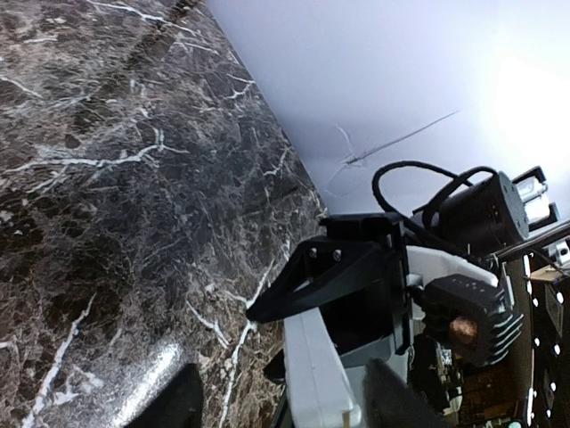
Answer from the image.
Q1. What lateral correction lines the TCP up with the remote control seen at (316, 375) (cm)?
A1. Roughly 1.1 cm right for the remote control seen at (316, 375).

